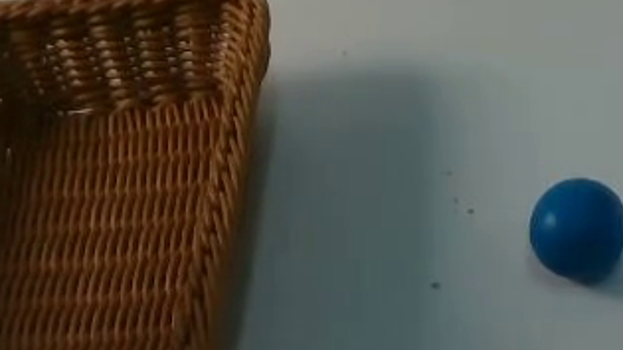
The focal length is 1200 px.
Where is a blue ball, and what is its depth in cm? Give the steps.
Pixel: (578, 230)
Edges: (562, 276), (594, 180)
Size in the image = √((594 - 562)² + (276 - 180)²) = 101 px
True size ≈ 4.3 cm
Distance from the camera = focal length · true size / size in the image = 1200 · 4.3 / 101 = 51.1 cm
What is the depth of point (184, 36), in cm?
63.3
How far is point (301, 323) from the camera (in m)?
0.549
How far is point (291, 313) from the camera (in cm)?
55.5
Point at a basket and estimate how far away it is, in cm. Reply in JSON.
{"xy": [6, 289], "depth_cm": 58.5}
